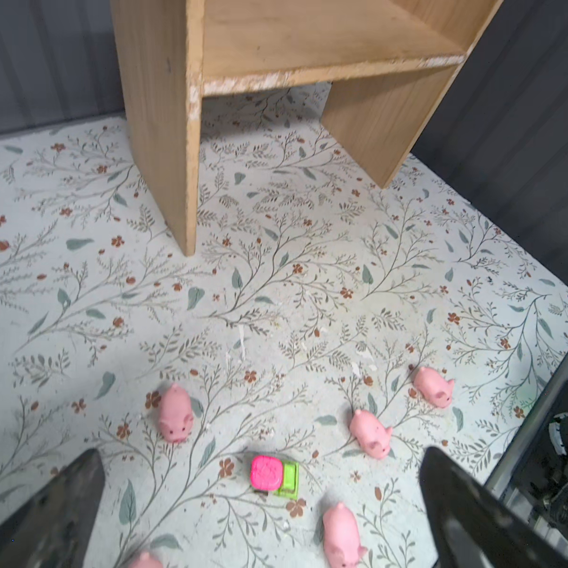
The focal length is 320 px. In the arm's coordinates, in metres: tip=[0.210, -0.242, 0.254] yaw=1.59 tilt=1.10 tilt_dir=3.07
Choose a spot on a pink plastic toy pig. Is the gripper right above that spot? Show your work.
Pink plastic toy pig: at (177, 419)
Going straight down, the gripper lands at: (210, 509)
Error right in the picture ≈ -0.038 m
Error up in the picture ≈ 0.065 m
Picture right, in the arm's axes = (cos(yaw), sin(yaw)) = (cos(1.59), sin(1.59)) = (-0.019, 1.000)
Picture up, in the arm's axes = (-sin(yaw), cos(yaw)) = (-1.000, -0.019)
Move = error right · picture right + error up · picture up = -0.038 · (-0.019, 1.000) + 0.065 · (-1.000, -0.019) = (-0.064, -0.039) m
Goal = tip + move = (0.210, -0.242) + (-0.064, -0.039) = (0.146, -0.281) m
Distance to move = √((-0.064)² + (-0.039)²) = 0.075 m
Lined up (within 0.02 m)? 0.075 ≥ 0.02, so no
